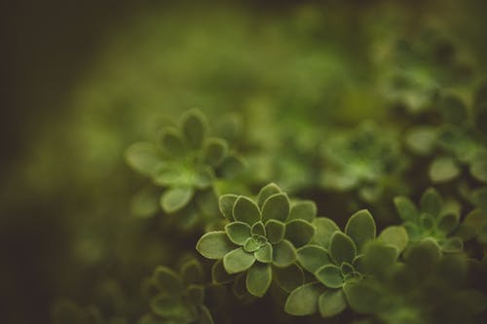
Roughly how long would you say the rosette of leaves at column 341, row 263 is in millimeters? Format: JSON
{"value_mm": 53}

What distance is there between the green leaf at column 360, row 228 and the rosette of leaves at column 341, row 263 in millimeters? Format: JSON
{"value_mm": 15}

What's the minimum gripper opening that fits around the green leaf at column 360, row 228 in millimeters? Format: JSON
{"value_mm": 12}

